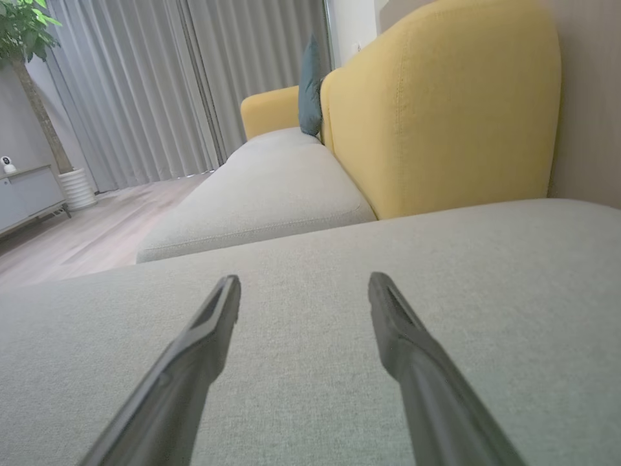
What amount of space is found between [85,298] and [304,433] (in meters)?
0.368

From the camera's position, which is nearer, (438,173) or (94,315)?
(94,315)

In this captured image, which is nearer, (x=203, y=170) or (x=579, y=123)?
(x=579, y=123)

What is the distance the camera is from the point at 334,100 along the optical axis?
1.326 meters

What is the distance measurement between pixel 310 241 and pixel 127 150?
13.257 feet

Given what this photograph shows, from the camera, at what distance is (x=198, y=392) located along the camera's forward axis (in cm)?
7.2

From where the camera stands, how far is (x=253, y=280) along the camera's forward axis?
0.363 m

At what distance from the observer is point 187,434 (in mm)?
64

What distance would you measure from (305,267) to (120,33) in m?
4.126

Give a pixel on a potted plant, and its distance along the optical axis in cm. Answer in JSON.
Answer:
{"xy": [9, 39], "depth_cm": 259.5}

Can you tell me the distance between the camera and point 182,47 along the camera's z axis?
11.175 ft

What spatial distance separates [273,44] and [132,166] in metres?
2.131

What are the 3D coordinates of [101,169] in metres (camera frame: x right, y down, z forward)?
(-2.509, -0.760, 3.777)

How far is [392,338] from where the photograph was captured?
0.082 meters

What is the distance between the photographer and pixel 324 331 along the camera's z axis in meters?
0.265

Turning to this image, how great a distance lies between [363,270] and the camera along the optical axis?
0.347m

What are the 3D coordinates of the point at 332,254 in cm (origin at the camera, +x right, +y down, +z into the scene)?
(2.7, 2.7, 39.4)

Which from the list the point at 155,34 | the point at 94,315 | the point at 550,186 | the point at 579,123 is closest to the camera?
the point at 94,315
